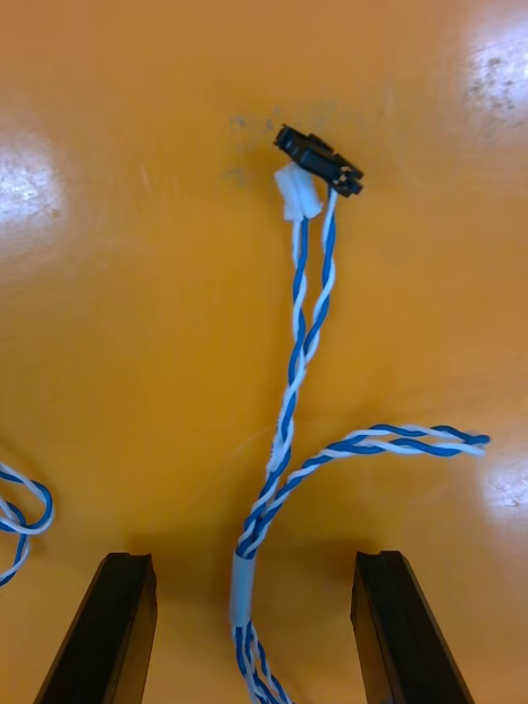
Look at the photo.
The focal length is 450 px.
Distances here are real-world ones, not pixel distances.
The spot at pixel (455, 367) lies at a distance from the spot at pixel (35, 236) of about 83 millimeters.
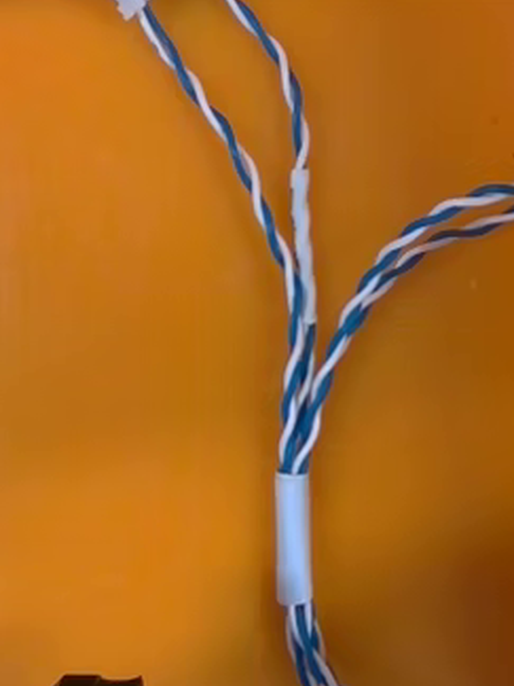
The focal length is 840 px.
The spot at pixel (460, 337) lies at a distance from the spot at pixel (388, 329) of about 12 millimeters.
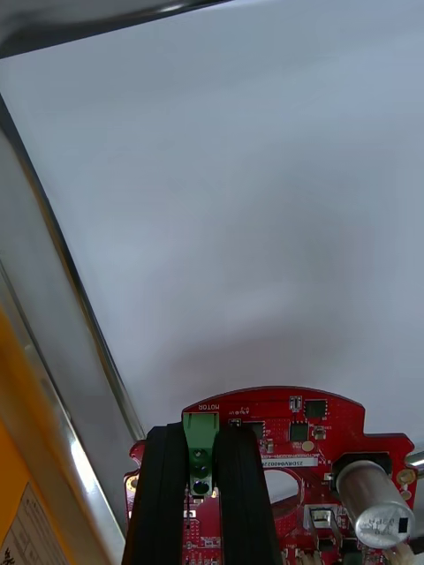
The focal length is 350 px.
The spot at pixel (208, 297) lies at a distance from the spot at pixel (65, 142) of about 78 millimeters.
